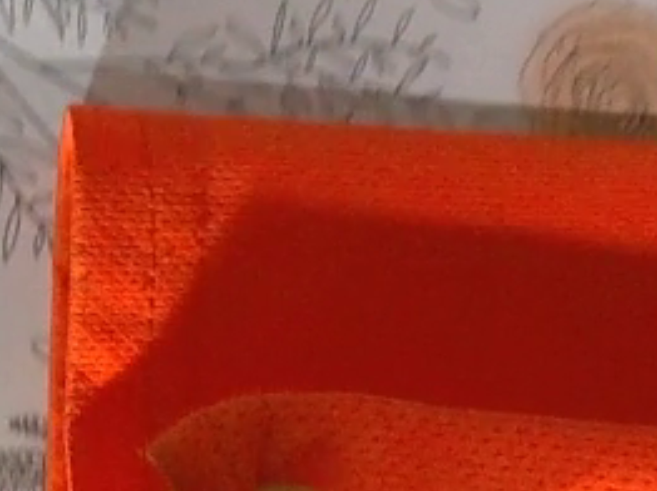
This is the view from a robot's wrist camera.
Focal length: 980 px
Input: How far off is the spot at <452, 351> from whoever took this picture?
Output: ~15.0 cm
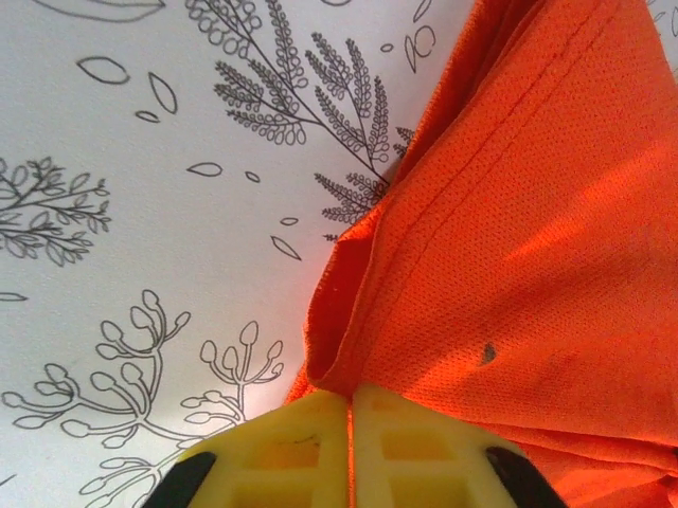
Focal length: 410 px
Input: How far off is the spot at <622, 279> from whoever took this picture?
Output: ~14.3 cm
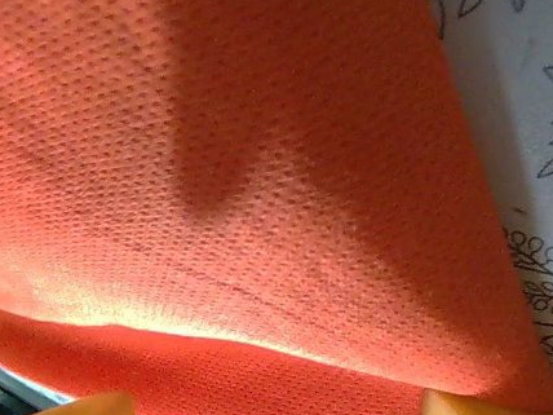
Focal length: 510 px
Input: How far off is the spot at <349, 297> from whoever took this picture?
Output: ~7.1 cm
